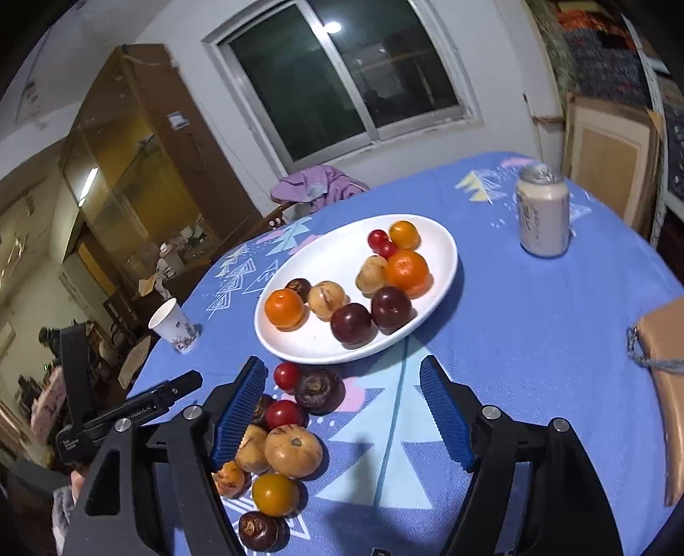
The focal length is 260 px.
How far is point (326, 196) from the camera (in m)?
1.10
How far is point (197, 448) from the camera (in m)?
0.06
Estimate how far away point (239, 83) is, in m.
1.09
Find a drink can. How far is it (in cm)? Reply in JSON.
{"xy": [542, 193], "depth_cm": 18.9}
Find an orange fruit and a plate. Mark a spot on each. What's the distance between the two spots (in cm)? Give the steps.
Orange fruit: pixel (283, 307), depth ≈ 29.8 cm
Plate: pixel (336, 257), depth ≈ 40.2 cm
Difference across the image ≈ 9.1 cm
Depth difference = 40.2 - 29.8 = 10.4 cm
Total distance = √(difference across the image² + depth difference²) = √(9.1² + 10.4²) = 13.8 cm
